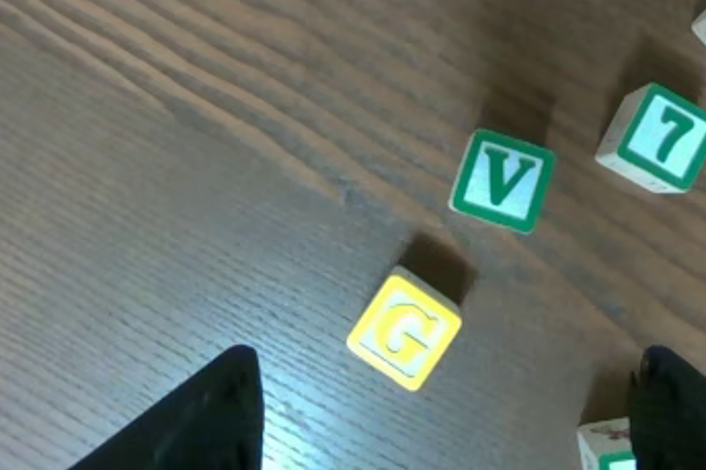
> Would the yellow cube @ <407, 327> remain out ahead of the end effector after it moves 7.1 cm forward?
yes
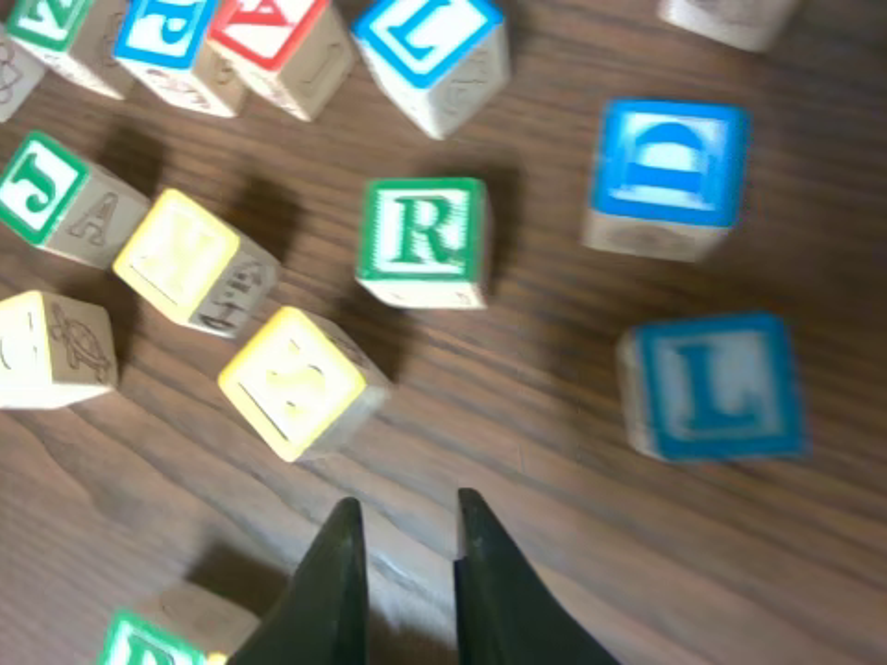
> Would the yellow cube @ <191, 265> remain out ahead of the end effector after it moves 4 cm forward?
yes
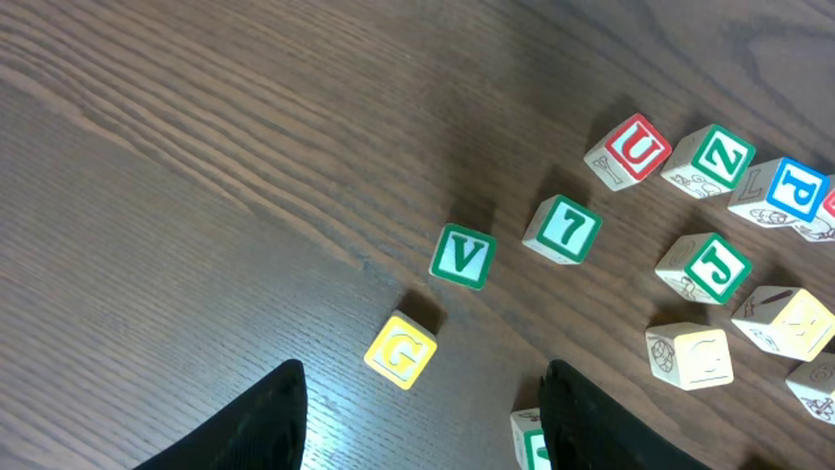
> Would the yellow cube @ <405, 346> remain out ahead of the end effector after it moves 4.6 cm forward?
yes
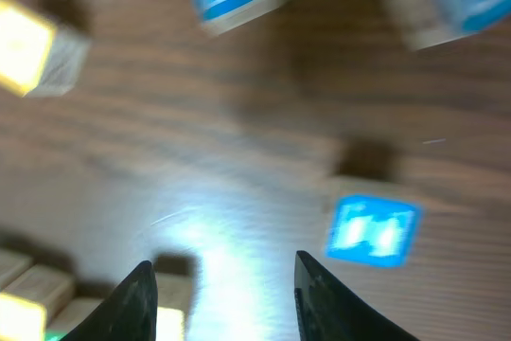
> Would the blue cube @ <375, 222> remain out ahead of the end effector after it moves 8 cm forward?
no
